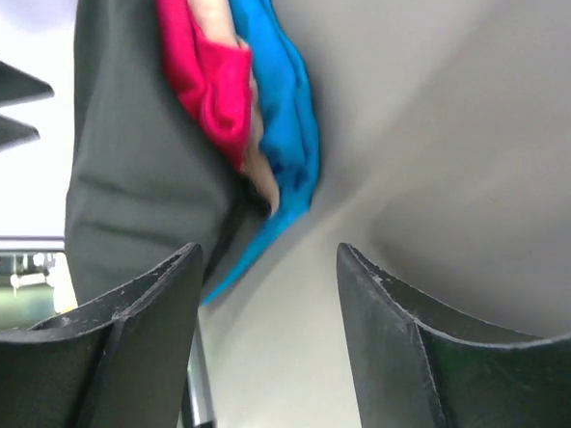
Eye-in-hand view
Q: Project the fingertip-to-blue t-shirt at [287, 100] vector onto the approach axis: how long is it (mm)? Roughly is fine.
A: ~69 millimetres.
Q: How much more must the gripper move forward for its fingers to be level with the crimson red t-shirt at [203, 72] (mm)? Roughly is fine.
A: ~87 millimetres.
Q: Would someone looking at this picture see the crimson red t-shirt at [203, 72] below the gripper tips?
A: No.
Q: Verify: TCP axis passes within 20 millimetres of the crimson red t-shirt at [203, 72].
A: No.
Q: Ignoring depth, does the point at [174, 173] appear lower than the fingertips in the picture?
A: No.
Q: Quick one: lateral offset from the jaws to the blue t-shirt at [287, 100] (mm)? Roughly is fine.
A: Right: 8 millimetres.
